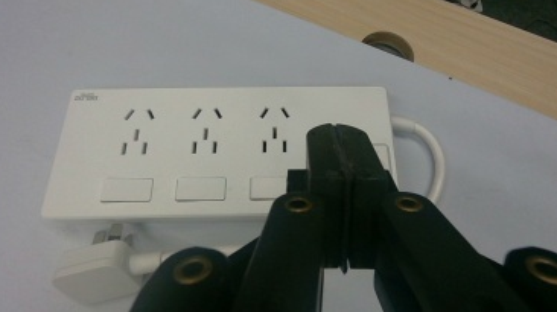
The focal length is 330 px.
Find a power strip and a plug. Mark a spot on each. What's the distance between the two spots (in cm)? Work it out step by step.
Power strip: at (172, 152), depth: about 20.6 cm
Plug: at (101, 273), depth: about 17.3 cm
Gap in the image plane: about 6.6 cm
Depth gap = 20.6 - 17.3 = 3.3 cm
Straight-line distance = sqrt(gap in the image plane^2 + depth gap^2) = sqrt(6.6^2 + 3.3^2) = 7.4 cm
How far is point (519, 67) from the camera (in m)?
0.29
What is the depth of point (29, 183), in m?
0.22
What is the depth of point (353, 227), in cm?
7.8
